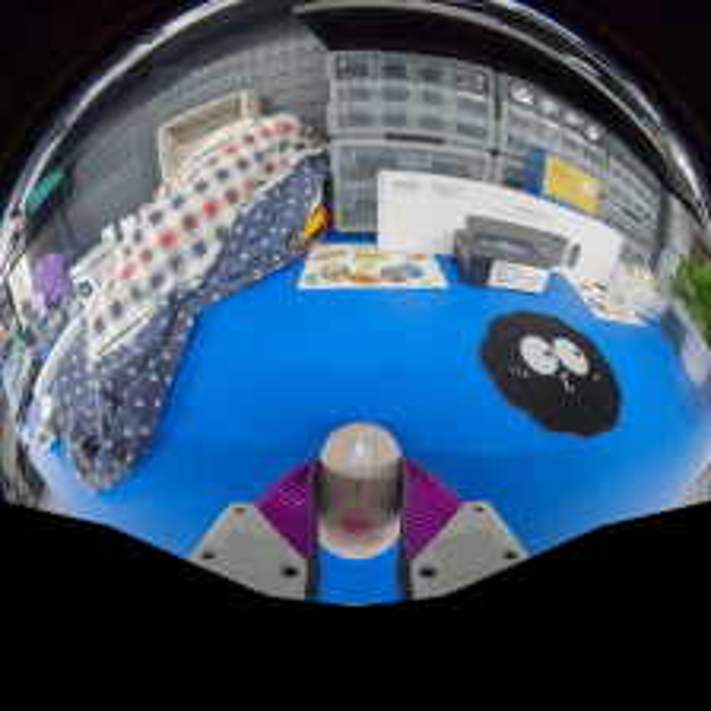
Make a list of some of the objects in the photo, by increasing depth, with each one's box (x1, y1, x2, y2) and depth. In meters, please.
black cartoon face mat: [479, 311, 622, 438], 0.265 m
checkered cloth: [86, 114, 324, 365], 0.274 m
black small box: [454, 232, 549, 292], 0.343 m
white cardboard box: [378, 171, 622, 286], 0.390 m
clear plastic drawer cabinet: [330, 136, 492, 232], 0.394 m
food sticker sheet: [298, 244, 448, 289], 0.423 m

